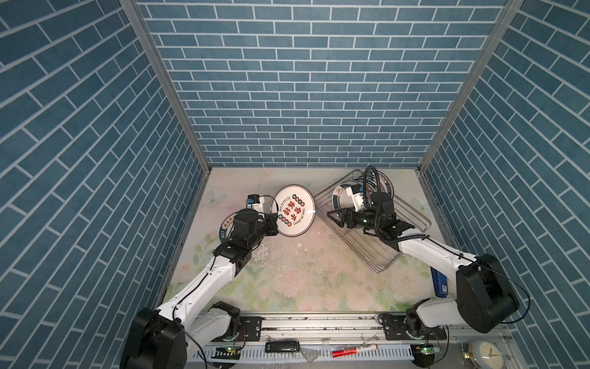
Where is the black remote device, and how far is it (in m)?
(277, 346), 0.751 m
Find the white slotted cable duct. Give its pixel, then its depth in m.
(246, 355), 0.709 m
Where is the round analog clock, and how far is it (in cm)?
(491, 355), 67.2 cm
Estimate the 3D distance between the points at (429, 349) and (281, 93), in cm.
106.0
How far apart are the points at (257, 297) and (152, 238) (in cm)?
44.0
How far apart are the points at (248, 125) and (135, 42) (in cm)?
47.2
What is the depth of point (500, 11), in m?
0.74
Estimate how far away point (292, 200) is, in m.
0.88
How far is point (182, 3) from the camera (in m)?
0.72
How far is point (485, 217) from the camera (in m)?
0.84
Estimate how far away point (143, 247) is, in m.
0.78
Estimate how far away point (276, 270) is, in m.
0.88
